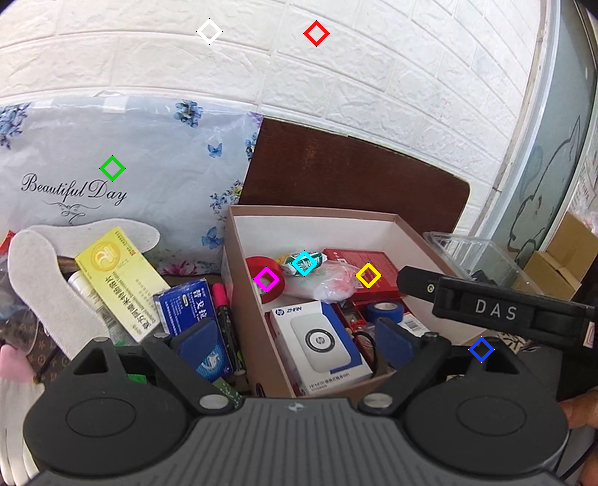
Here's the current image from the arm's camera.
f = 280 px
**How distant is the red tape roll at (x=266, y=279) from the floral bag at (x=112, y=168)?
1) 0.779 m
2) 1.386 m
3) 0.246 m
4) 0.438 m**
3

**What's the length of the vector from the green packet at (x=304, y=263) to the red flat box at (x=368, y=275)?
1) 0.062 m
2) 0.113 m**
2

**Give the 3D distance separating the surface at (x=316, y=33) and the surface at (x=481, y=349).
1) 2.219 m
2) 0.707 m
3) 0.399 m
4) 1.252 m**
3

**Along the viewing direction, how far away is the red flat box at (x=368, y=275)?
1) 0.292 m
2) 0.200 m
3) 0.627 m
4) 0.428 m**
4

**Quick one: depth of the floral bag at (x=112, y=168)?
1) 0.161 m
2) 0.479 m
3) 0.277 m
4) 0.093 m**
3

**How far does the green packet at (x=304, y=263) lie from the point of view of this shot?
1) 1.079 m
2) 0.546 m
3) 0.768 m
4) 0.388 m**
4

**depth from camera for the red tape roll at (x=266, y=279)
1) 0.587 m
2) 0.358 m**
2

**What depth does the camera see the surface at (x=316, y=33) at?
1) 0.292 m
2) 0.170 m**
1

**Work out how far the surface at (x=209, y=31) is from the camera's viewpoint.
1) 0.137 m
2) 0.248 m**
2

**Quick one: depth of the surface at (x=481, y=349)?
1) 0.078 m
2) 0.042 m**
1

